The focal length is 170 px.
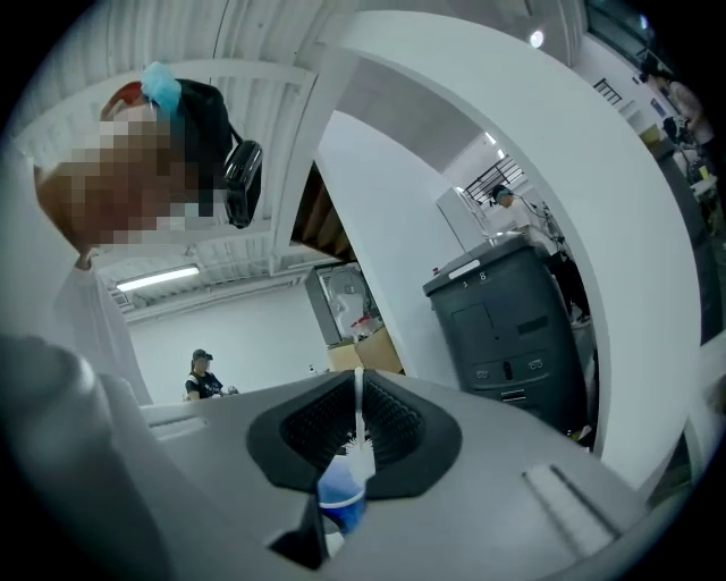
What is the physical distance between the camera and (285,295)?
128.57 inches

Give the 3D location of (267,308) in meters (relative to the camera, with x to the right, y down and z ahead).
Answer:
(-1.815, 0.369, 3.023)

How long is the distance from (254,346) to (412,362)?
9.632ft

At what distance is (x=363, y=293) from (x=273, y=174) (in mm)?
1521

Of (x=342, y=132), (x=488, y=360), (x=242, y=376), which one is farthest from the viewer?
(x=242, y=376)

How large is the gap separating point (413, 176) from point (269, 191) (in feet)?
5.111

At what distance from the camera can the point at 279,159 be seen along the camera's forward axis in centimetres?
118.7

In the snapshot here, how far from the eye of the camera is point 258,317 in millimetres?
2898

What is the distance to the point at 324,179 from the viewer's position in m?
1.086

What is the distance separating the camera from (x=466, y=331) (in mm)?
661

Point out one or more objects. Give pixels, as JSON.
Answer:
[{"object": "brush", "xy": [357, 437]}, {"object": "blue cup", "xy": [339, 505]}]

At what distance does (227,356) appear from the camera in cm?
242.8

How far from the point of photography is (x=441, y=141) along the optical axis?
3.216m

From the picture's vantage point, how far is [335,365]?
3.849 feet

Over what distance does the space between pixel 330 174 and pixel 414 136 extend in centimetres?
346.9

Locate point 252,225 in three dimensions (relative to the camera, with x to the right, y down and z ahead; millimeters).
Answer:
(-1321, -762, 1794)

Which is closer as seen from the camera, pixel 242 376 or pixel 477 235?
pixel 477 235

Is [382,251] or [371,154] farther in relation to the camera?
[371,154]
